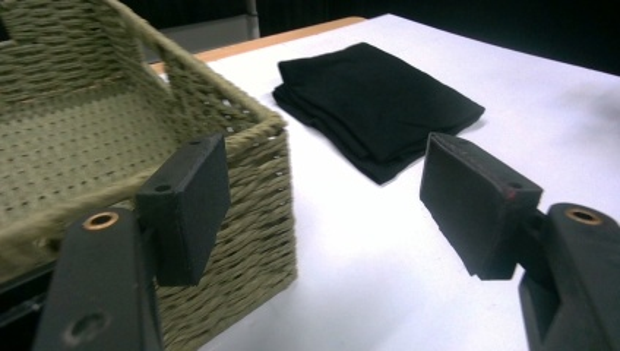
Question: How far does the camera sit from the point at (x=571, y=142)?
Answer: 32.1 cm.

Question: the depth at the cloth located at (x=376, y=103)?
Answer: 34.2 cm.

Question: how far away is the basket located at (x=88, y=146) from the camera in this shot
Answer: 30.3 cm.

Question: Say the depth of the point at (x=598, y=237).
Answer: 6.3 cm.

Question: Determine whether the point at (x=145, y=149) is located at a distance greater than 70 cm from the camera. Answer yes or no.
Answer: No.

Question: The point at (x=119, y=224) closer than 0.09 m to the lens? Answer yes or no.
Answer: Yes.

